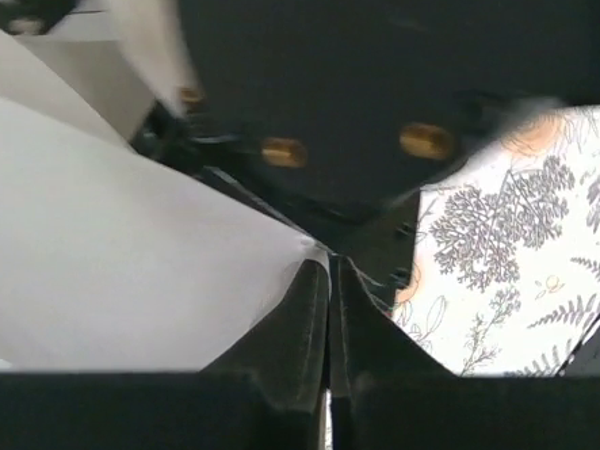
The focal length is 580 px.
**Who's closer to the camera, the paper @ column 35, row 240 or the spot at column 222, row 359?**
the spot at column 222, row 359

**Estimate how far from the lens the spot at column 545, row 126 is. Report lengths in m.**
0.285 metres

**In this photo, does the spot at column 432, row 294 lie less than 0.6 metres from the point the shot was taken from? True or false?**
true

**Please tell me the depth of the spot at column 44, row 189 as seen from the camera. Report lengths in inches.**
6.1 inches

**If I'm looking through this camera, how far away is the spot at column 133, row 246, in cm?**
16.0 centimetres

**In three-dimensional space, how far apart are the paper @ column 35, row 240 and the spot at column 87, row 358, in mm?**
37 millimetres

